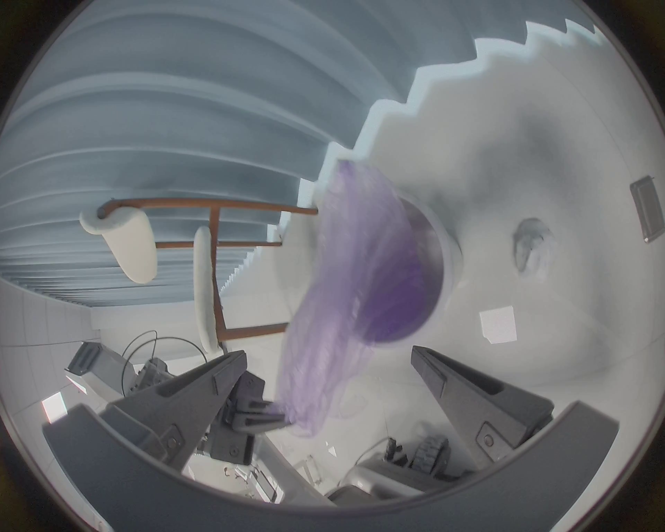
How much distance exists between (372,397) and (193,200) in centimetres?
85.8

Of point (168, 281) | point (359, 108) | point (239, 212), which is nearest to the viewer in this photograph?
point (359, 108)

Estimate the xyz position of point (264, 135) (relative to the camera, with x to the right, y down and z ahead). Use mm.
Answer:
(-203, -393, 448)

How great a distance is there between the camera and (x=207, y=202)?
17.70 inches

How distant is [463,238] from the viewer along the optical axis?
0.34m

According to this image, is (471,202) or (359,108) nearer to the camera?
(471,202)

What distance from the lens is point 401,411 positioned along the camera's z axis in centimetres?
45.6

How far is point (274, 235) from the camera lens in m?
1.01

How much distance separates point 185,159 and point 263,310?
1033 mm

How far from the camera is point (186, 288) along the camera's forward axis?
199.6 cm

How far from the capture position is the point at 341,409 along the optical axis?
0.67 m

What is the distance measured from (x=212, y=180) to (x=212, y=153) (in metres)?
0.15

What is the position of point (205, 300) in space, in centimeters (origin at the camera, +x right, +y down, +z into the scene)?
(-29.2, 7.8, 35.8)

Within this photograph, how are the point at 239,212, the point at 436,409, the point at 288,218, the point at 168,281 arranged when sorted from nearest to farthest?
the point at 436,409
the point at 239,212
the point at 288,218
the point at 168,281

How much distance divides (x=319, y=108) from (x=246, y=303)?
61.97 inches

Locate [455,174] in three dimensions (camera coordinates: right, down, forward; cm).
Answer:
(28.3, -21.2, 33.6)

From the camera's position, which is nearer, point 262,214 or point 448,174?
point 448,174

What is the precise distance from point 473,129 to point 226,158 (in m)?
0.65

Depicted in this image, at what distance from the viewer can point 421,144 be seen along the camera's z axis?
15.08 inches

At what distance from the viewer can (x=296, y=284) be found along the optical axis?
2.801 feet

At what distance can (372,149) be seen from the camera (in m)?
0.50

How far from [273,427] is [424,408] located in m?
0.50

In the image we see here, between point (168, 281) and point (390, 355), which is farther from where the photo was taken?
point (168, 281)
